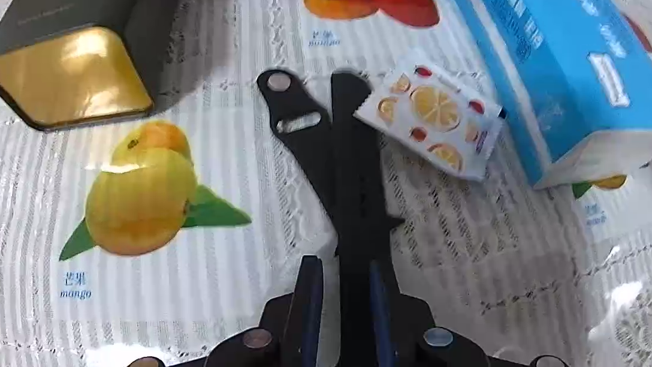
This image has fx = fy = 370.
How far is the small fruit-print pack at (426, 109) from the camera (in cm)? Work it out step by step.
Real span ≈ 6.3 cm
Edges: (383, 82), (492, 151)
Apparent span = √((492 - 383)² + (151 - 82)²) = 129 px
Distance = focal length × real span / apparent span = 370 × 6.3 / 129 = 18.1 cm
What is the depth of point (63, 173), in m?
0.139
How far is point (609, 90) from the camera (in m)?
0.124
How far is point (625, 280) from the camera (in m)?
0.148
